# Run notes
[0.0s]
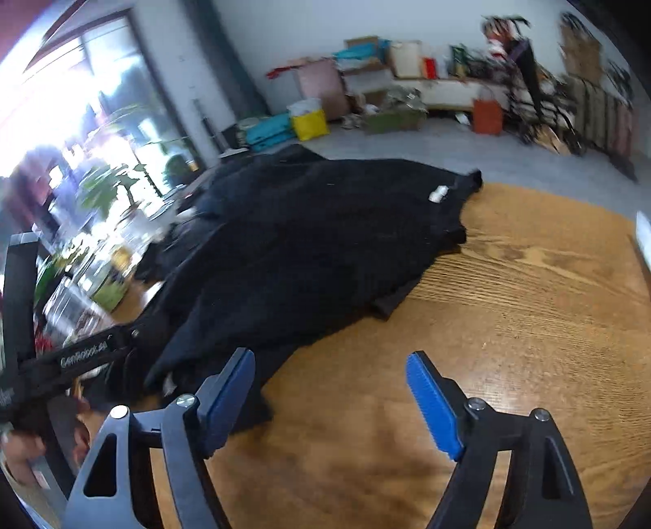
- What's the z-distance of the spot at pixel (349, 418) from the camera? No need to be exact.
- About 19 centimeters.
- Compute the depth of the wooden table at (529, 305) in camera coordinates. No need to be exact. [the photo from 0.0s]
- Looks like 19 centimeters.
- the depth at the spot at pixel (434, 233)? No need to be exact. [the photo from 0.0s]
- Around 22 centimeters.
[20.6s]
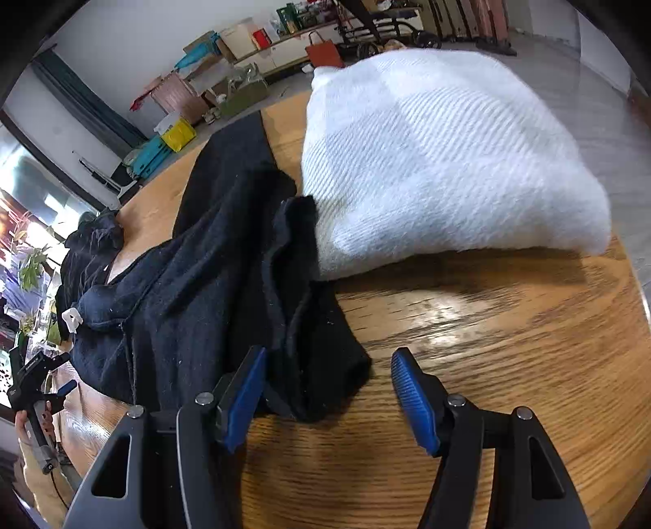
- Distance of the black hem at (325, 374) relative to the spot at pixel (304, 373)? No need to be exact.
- Around 1 centimeter.
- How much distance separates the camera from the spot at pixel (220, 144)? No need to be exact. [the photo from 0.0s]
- The camera is 195 centimeters from the spot at pixel (220, 144).
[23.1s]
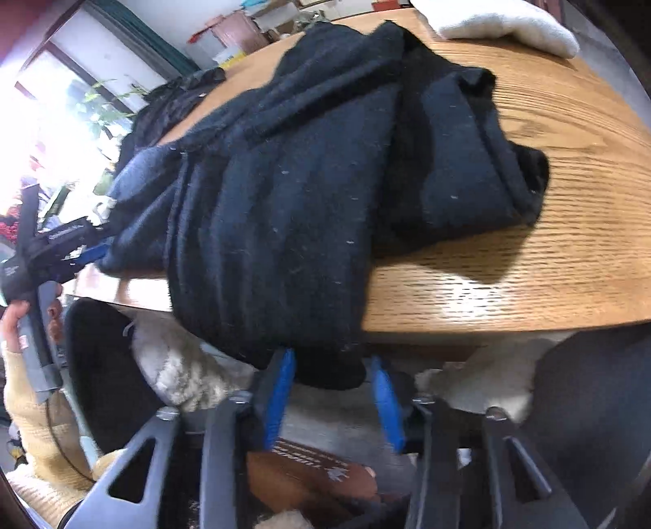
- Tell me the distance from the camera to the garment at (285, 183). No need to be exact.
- Around 11 centimeters.
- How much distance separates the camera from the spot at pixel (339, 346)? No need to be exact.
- About 10 centimeters.
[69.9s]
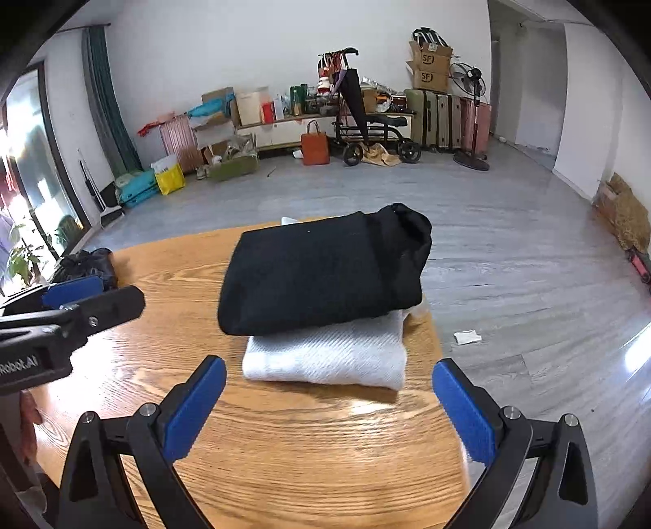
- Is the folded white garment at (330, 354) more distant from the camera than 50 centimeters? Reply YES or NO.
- NO.
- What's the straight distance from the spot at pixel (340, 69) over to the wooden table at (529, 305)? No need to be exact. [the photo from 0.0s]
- 191 centimeters
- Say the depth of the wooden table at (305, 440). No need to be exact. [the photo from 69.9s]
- 26 centimeters.
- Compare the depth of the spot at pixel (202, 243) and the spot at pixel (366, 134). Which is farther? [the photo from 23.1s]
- The spot at pixel (202, 243) is more distant.
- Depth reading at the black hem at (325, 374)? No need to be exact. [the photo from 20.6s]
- Looks like 12 centimeters.
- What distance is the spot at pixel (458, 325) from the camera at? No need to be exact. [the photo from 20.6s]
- About 12 centimeters.
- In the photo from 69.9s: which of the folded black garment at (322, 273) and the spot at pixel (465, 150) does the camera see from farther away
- The spot at pixel (465, 150) is further.
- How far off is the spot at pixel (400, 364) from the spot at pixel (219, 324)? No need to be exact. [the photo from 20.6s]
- Approximately 11 centimeters.
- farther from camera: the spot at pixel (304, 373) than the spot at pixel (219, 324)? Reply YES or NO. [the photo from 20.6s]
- NO.
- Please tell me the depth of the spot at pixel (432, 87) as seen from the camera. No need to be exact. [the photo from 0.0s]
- The depth is 129 centimeters.
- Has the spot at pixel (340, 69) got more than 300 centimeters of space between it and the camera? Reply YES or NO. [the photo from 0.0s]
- NO.
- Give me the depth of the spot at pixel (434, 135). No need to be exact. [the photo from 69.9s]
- 194 centimeters or so.
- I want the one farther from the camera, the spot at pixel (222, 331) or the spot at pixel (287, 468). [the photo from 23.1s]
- The farther one is the spot at pixel (287, 468).
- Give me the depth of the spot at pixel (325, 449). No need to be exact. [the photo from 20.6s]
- Estimated at 11 centimeters.
